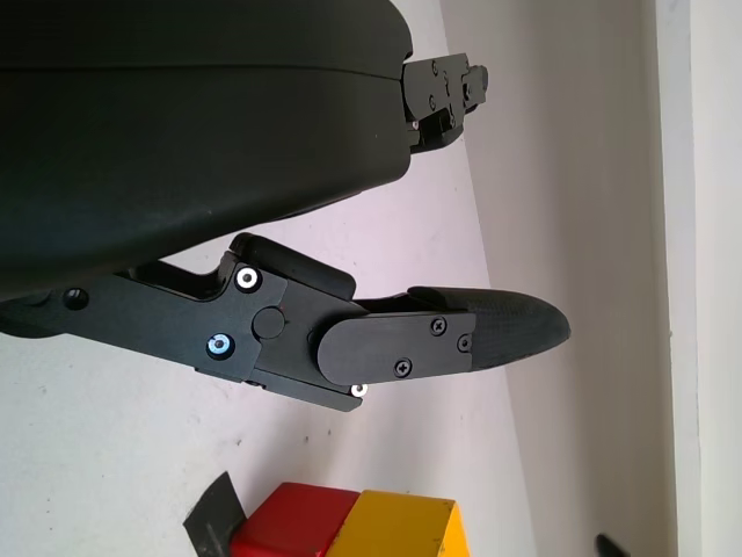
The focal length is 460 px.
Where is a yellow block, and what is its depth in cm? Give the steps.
Position in the image: (390, 525)
Opposite edges: (344, 523), (462, 523)
Apparent size = 462 - 344 = 118 px
Real size ≈ 5.1 cm
Distance = focal length * real size / apparent size = 460 * 5.1 / 118 = 19.9 cm
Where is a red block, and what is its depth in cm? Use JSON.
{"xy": [297, 522], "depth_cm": 20.5}
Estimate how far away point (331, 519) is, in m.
0.203
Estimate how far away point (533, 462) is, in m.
0.624
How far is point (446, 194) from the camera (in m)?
0.443
